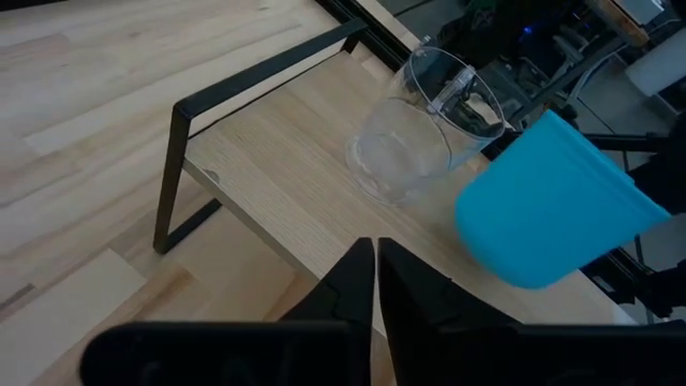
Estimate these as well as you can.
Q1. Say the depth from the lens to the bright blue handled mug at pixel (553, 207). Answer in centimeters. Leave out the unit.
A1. 19.5

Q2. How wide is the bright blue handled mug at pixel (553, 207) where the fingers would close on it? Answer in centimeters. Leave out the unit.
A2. 9.4

